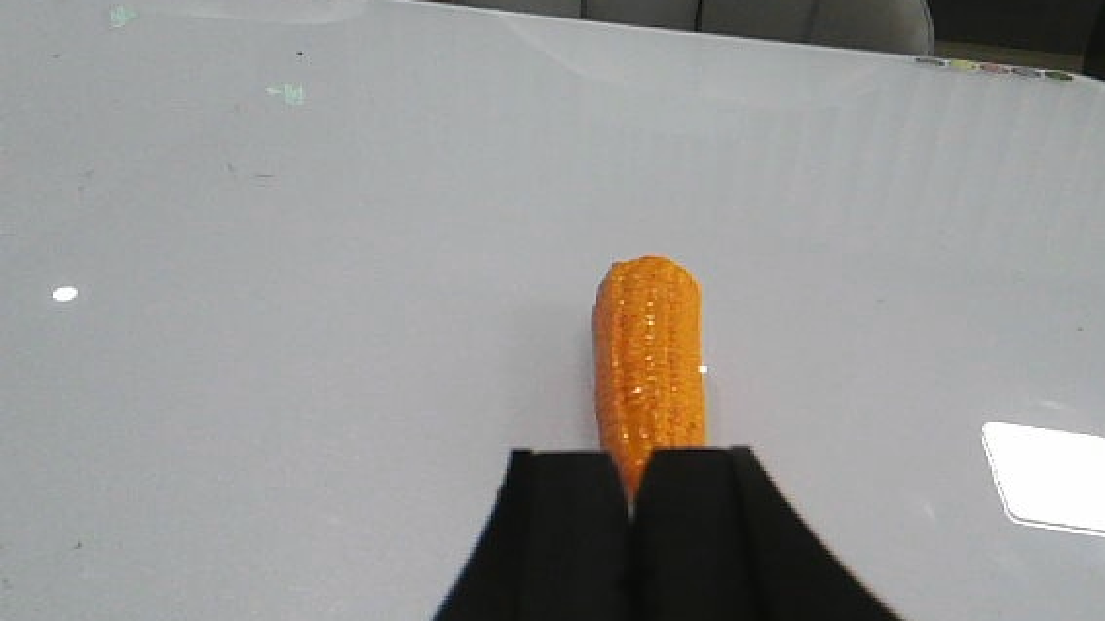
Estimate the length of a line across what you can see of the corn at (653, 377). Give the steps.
Actual size ≈ 4.1 cm
Endpoints: (595, 381), (704, 375)
Size in the image = sqrt((704 - 595)^2 + (381 - 375)^2) = 109 px
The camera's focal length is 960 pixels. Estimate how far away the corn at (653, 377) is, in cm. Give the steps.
Distance from the camera = focal length * actual size / size in the image = 960 * 4.1 / 109 = 36.1 cm
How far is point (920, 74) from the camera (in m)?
0.83
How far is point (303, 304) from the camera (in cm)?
44.0
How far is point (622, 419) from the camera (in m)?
0.34
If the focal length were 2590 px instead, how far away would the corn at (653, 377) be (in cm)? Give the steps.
Distance from the camera = focal length * actual size / size in the image = 2590 * 4.1 / 109 = 97.4 cm
